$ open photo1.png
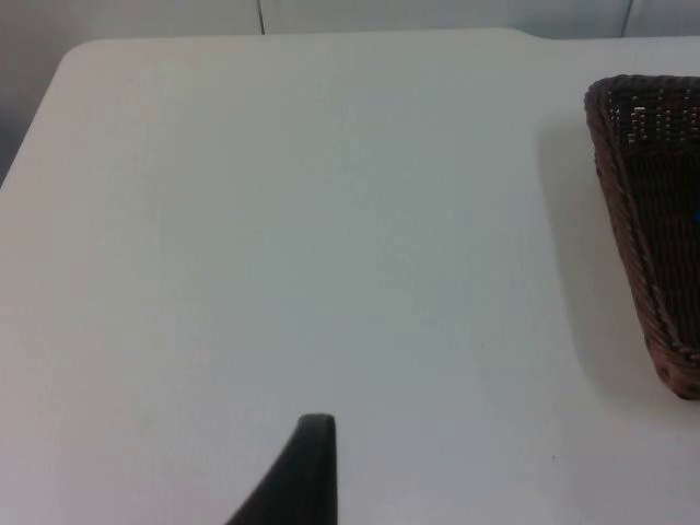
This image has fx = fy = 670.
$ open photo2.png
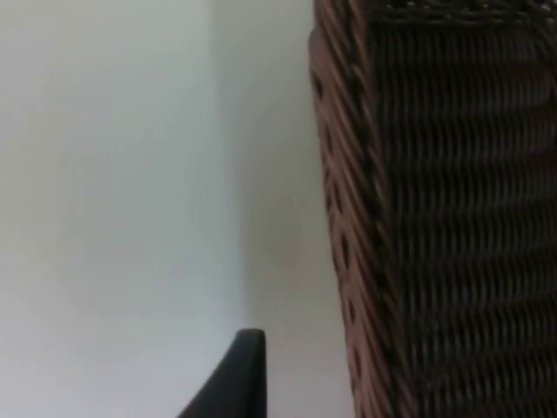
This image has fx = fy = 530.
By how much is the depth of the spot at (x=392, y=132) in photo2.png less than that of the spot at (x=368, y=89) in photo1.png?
419 millimeters
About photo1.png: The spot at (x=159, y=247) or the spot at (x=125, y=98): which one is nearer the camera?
the spot at (x=159, y=247)
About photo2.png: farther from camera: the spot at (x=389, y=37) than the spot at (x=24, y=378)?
yes
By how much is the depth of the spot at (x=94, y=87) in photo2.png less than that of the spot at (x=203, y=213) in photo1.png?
342 millimeters
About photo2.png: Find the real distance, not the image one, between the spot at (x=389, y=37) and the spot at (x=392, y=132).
48 millimeters
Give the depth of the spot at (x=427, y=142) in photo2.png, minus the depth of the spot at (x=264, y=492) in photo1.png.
145 millimeters
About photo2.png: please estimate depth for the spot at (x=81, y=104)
219 millimeters
